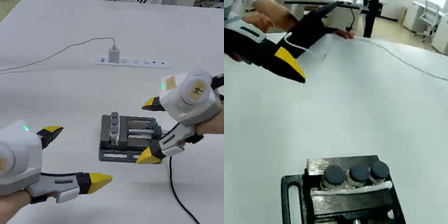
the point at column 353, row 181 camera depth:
170 millimeters
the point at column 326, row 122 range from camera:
298 millimeters
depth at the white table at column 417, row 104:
385 millimeters
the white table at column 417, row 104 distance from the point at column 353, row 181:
277 millimeters
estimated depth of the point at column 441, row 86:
478 millimeters
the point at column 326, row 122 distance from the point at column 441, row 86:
364 millimeters
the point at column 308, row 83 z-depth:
373 millimeters
